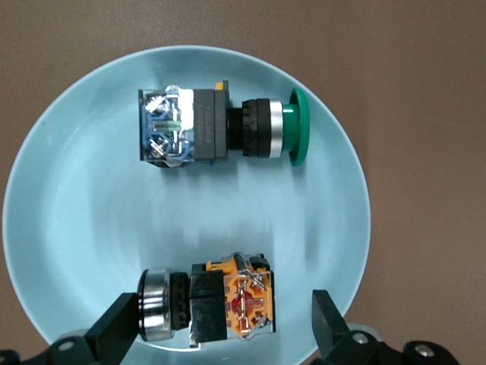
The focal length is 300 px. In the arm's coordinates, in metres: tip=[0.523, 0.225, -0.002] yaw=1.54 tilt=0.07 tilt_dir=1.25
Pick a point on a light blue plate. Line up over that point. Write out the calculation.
Light blue plate: at (95, 216)
Spot straight below the gripper: (226, 297)
Offset right in the image ≈ -0.071 m
Offset up in the image ≈ 0.047 m
Image right, in the arm's axes = (cos(yaw), sin(yaw)) = (cos(1.54), sin(1.54)) = (0.031, 1.000)
Image up, in the arm's axes = (-sin(yaw), cos(yaw)) = (-1.000, 0.031)
Move = offset right × image right + offset up × image up = -0.071 × (0.031, 1.000) + 0.047 × (-1.000, 0.031) = (-0.049, -0.070) m
Target = tip + move = (0.523, 0.225) + (-0.049, -0.070) = (0.474, 0.155) m
Length of the move = √((-0.049)² + (-0.070)²) = 0.085 m
Lined up already (within 0.02 m)? 0.085 ≥ 0.02, so no
